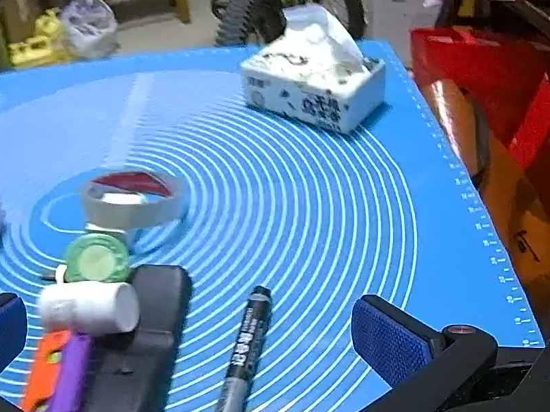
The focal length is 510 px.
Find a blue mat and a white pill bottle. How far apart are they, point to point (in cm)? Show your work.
Blue mat: pixel (336, 215), depth ≈ 41.0 cm
White pill bottle: pixel (91, 308), depth ≈ 31.2 cm
Offset in the image plane ≈ 18.9 cm
Depth offset = 41.0 − 31.2 = 9.8 cm
Total distance = √(offset in the image plane² + depth offset²) = √(18.9² + 9.8²) = 21.3 cm
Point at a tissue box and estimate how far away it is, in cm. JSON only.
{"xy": [312, 89], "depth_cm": 49.5}
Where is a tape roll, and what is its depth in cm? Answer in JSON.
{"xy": [133, 199], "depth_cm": 41.2}
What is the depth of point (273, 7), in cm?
92.6
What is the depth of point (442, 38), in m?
1.046
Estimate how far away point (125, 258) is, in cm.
37.0
